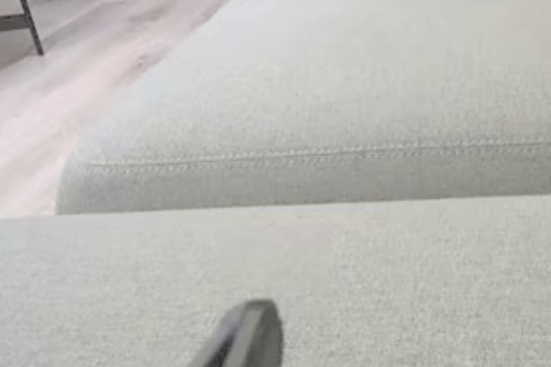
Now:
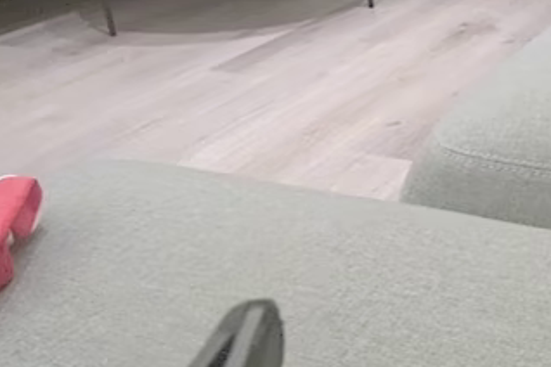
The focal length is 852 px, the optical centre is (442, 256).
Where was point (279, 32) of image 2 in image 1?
out of view
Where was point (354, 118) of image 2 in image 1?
[36, 167]
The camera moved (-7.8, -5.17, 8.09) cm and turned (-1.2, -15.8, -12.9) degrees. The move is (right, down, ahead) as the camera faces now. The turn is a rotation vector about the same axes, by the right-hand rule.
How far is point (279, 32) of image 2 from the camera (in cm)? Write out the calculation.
Same point in image 1: out of view, so can't triangulate
Depth by eye ≈ 228.7 cm
